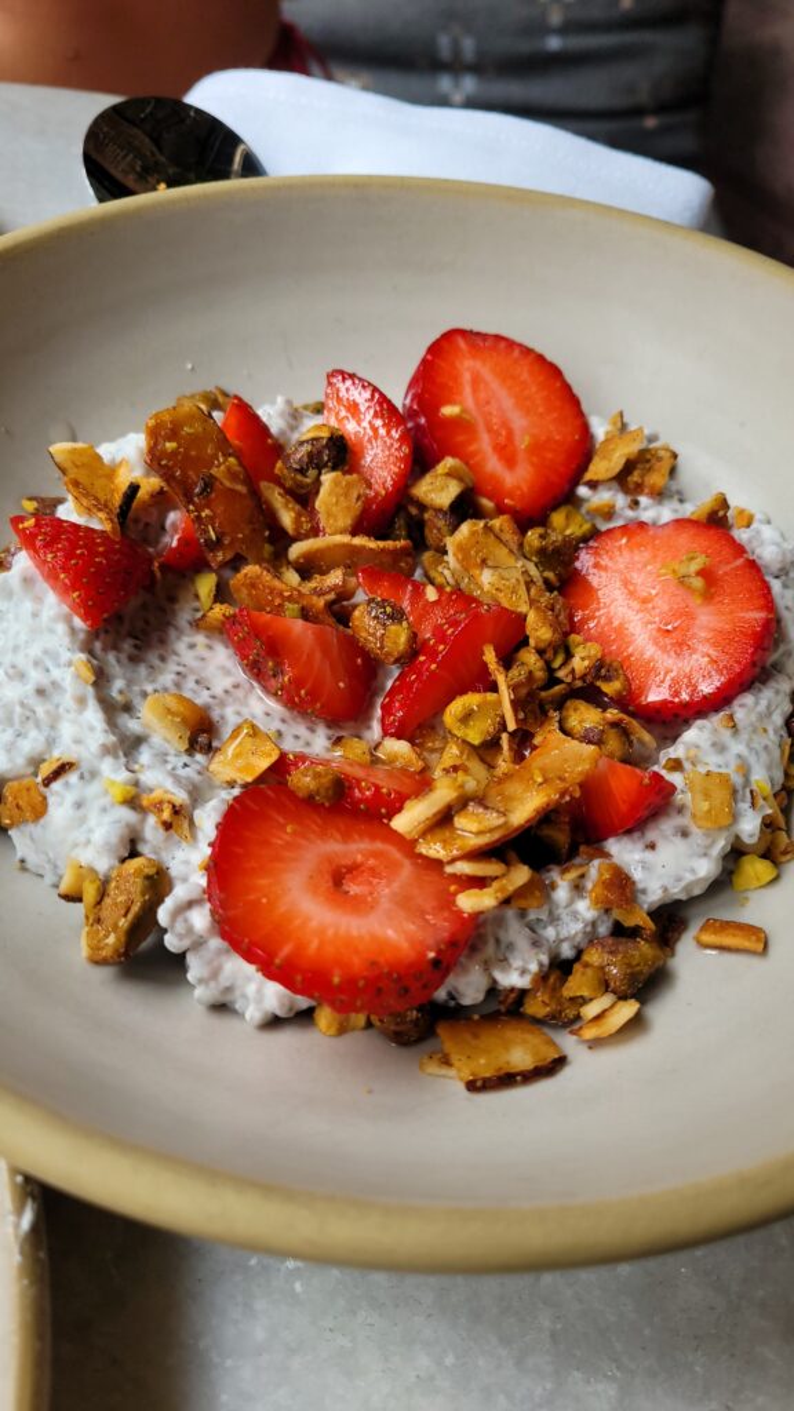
Let me check the distance from the red strawberry at (x=332, y=903) to the metal spoon at (x=161, y=149). Give it in cm. Approx. 23.5 centimeters.
Estimate the distance between the camera and the metal spoon. Give it in cm. Approx. 47.7 centimeters.
Straight-line distance, the spot at (x=43, y=919) to the white cloth napkin at (x=436, y=145) (cm)? Approx. 26.2 centimeters.
How far do you reckon the spot at (x=327, y=644) is from the spot at (x=517, y=1057) (cm)? Approx. 8.5 centimeters.
Find out if the spot at (x=327, y=644) is farther than 53 centimeters from the camera
Return a boolean. False
